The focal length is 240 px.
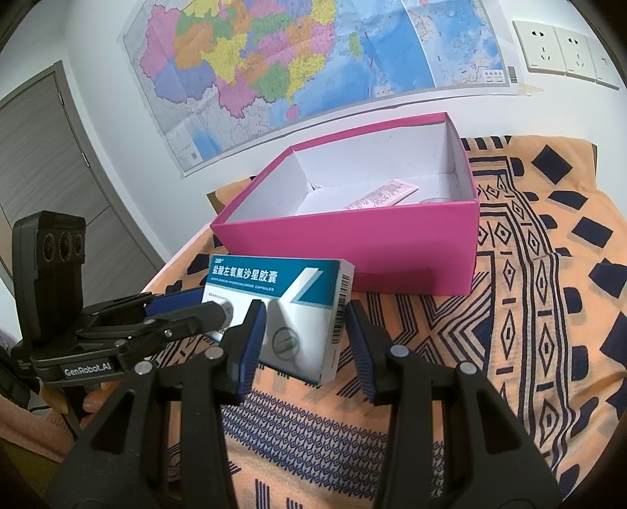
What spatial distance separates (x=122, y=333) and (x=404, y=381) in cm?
13.9

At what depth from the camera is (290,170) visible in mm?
429

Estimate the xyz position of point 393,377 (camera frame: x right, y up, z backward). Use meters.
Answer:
(0.030, -0.044, -0.068)

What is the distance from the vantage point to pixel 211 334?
15.7 centimetres

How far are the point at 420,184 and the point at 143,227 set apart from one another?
1.46m

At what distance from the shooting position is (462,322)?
167 mm

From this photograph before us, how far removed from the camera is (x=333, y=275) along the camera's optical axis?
119mm

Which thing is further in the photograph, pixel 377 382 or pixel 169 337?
pixel 169 337

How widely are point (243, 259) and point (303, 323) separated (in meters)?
0.07

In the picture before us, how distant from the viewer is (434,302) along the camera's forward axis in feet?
0.65

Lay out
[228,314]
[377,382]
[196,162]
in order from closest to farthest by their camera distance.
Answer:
[377,382], [228,314], [196,162]

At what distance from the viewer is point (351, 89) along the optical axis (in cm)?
34.5

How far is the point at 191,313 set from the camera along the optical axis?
13.3 centimetres

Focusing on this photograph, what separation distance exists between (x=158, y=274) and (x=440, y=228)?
1.896 feet

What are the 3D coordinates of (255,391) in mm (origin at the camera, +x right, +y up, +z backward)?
(-46, -139, -198)

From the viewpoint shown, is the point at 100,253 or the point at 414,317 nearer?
the point at 414,317

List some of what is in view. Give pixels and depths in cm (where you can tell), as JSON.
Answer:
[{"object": "grey door", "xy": [47, 165]}, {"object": "open pink box", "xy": [353, 250], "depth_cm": 20.9}]

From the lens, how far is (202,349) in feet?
0.88
